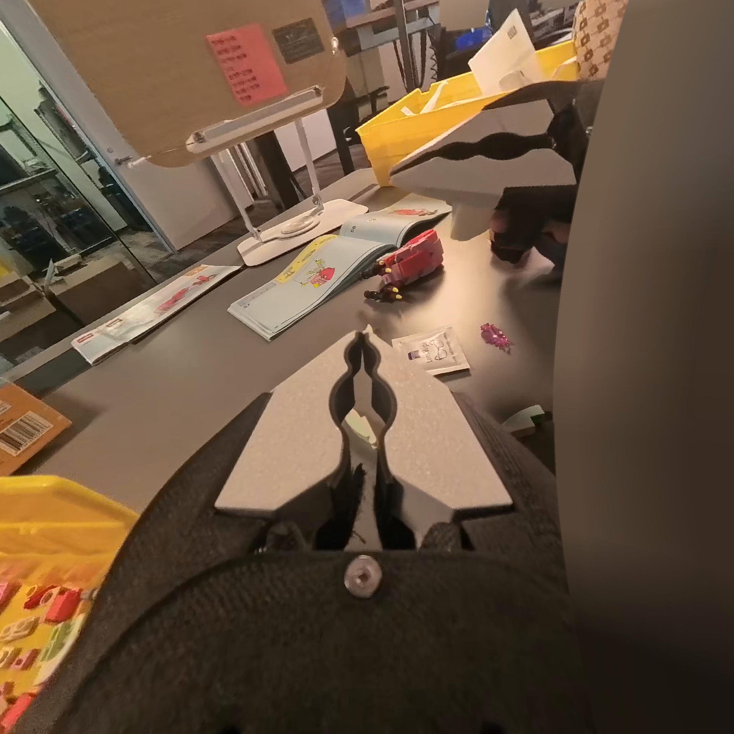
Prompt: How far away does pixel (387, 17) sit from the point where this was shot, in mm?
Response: Close to 1865mm.

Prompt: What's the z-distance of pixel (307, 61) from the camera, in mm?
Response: I'd estimate 456mm.

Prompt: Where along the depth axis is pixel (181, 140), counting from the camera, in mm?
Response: Somewhere near 401mm.

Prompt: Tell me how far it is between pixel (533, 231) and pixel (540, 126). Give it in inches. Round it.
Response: roughly 2in

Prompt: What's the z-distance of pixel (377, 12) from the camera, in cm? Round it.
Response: I'd estimate 175cm.

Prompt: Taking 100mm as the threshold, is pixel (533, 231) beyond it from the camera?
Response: Yes.

